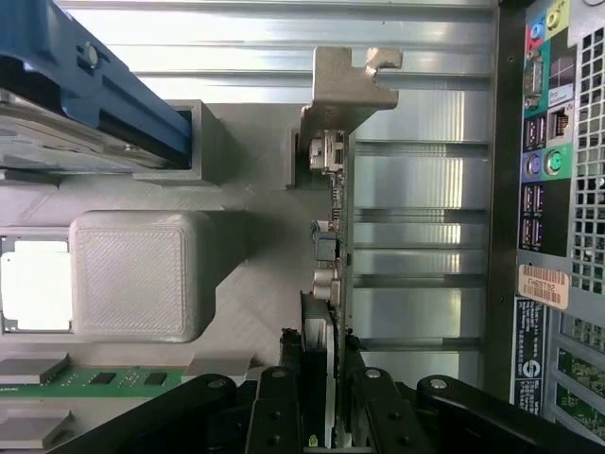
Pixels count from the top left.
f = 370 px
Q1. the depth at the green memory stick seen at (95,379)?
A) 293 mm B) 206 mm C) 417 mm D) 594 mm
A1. B

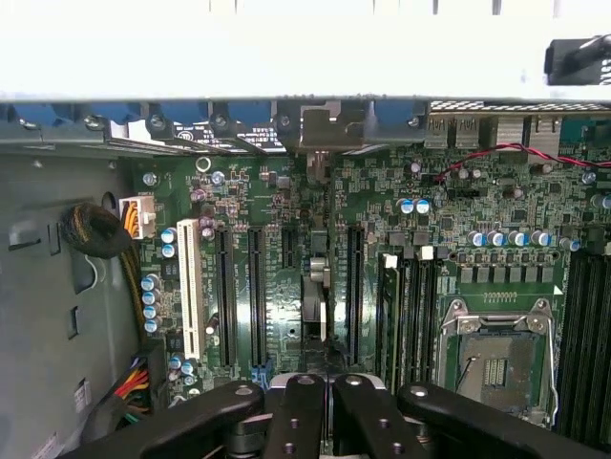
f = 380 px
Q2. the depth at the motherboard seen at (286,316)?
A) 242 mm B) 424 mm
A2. A

